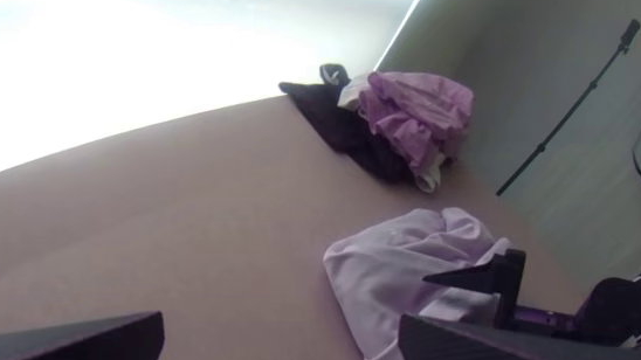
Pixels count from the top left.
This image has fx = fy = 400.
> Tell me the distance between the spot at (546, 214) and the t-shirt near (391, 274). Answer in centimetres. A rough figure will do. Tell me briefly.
191 cm or so.
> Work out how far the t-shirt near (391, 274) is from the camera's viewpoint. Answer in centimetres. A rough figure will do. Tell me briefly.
Roughly 39 cm from the viewpoint.
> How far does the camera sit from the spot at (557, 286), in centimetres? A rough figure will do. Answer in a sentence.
The spot at (557, 286) sits about 67 cm away.
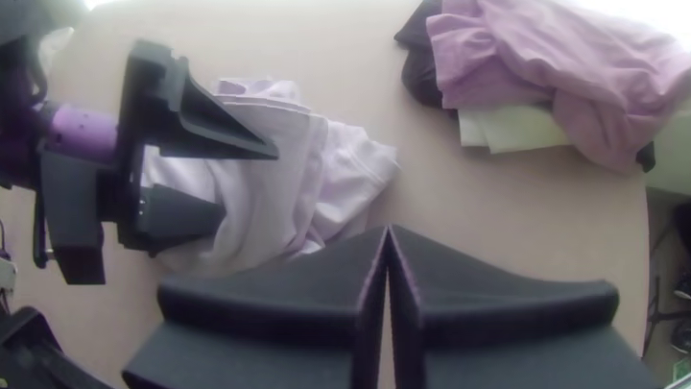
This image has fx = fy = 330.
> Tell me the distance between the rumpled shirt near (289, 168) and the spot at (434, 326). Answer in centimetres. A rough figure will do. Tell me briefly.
20 cm or so.
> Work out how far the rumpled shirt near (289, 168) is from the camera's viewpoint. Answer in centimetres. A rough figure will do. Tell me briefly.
Roughly 23 cm from the viewpoint.
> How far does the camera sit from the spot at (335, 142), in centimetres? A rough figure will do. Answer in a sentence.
The spot at (335, 142) sits about 26 cm away.
